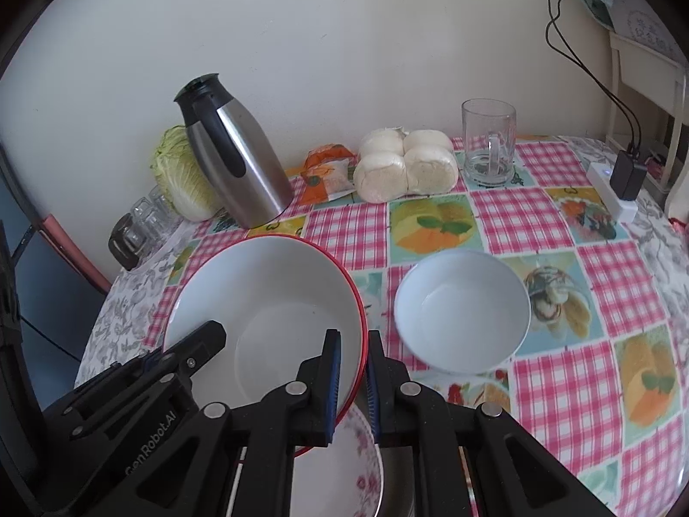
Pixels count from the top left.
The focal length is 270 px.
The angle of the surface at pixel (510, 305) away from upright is 43 degrees.
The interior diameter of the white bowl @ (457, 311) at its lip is 0.104 m.
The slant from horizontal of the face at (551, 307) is 0 degrees.
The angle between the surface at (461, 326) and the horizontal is 1 degree.
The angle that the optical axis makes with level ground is 47 degrees.
